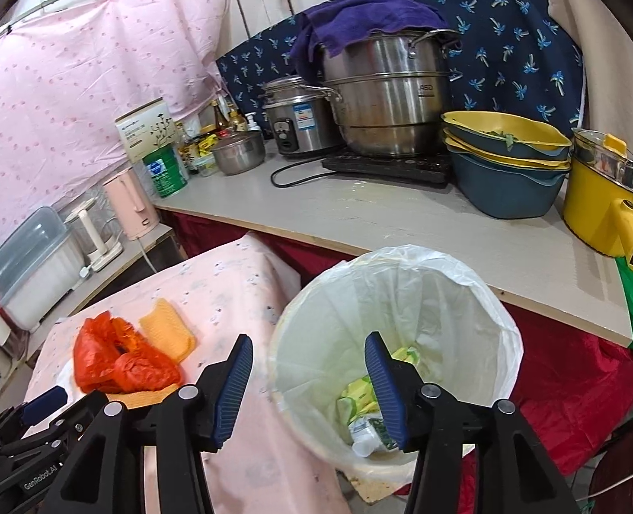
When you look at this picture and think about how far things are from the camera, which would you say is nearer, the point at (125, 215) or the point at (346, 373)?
The point at (346, 373) is in front.

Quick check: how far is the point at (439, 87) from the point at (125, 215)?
Somewhere around 975 mm.

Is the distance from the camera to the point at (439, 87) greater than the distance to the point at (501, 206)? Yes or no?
Yes.

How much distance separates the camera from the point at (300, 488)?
Somewhere near 162 mm.

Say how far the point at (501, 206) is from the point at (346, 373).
About 367 mm.

